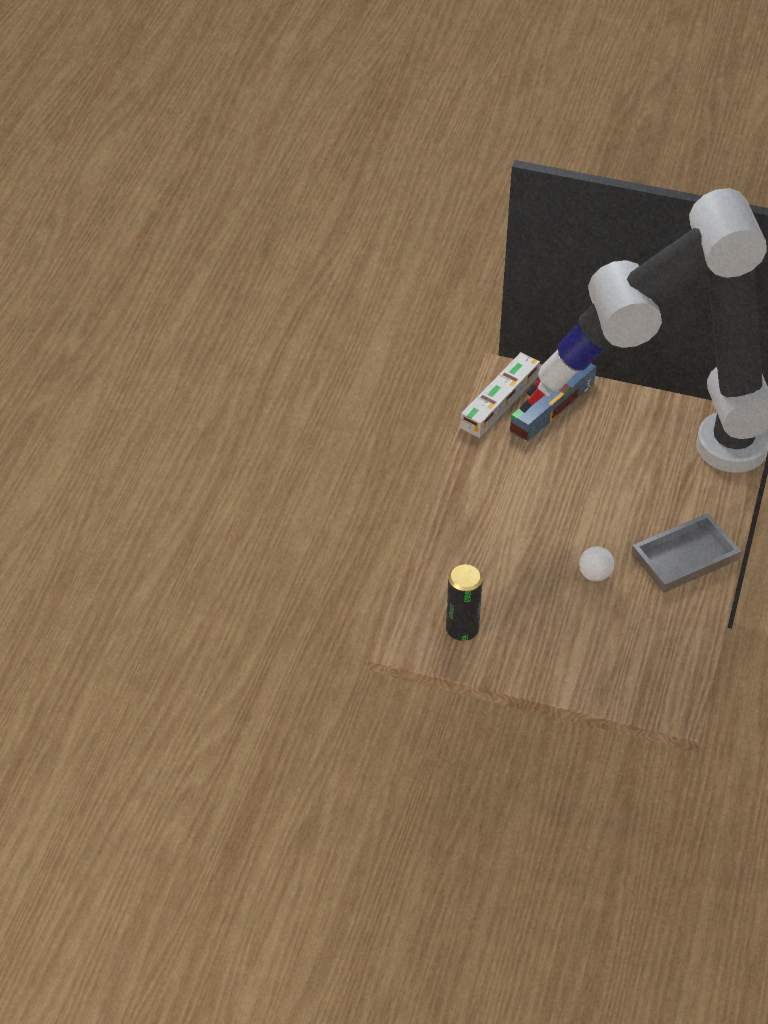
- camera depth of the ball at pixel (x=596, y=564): 3.04 metres
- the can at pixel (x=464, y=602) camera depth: 2.92 metres
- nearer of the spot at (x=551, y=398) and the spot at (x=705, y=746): the spot at (x=551, y=398)
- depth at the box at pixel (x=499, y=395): 3.31 metres
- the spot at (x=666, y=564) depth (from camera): 3.10 metres
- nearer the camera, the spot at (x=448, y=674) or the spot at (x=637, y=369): the spot at (x=448, y=674)
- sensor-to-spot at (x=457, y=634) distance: 2.98 metres
